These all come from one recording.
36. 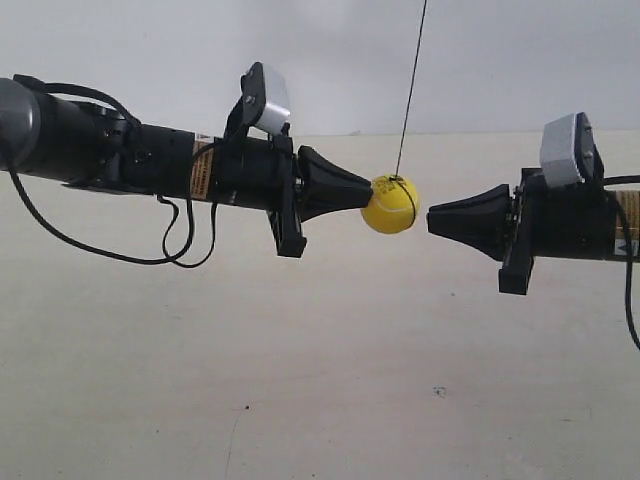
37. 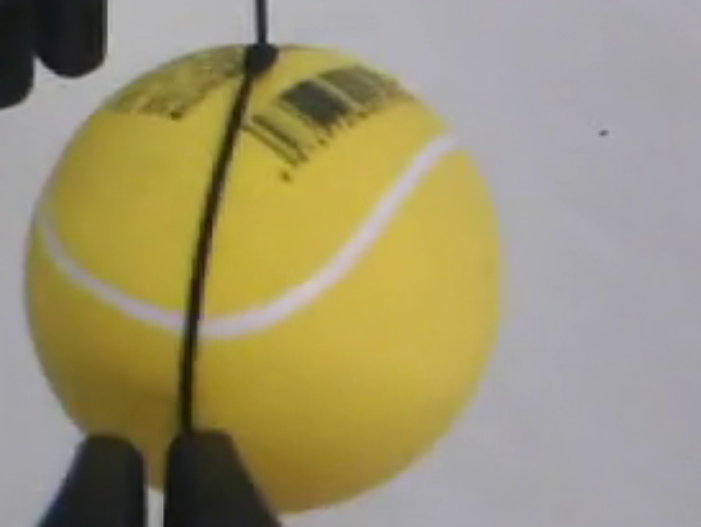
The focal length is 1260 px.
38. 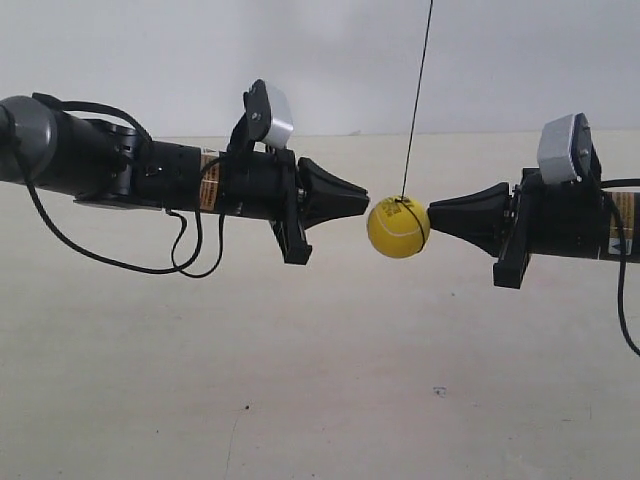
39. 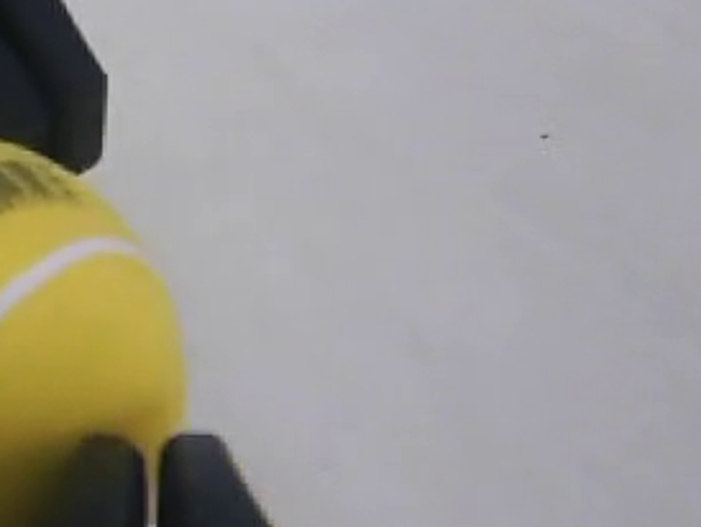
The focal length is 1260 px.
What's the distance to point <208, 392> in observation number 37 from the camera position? About 11.7 centimetres.
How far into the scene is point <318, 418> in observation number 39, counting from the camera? It's about 32.2 centimetres away.
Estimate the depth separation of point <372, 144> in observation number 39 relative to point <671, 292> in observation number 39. Around 5.8 centimetres, I think.
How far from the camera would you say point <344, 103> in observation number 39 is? Roughly 44.5 centimetres from the viewpoint.
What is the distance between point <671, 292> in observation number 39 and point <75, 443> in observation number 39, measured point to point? Somewhere around 28.1 centimetres.
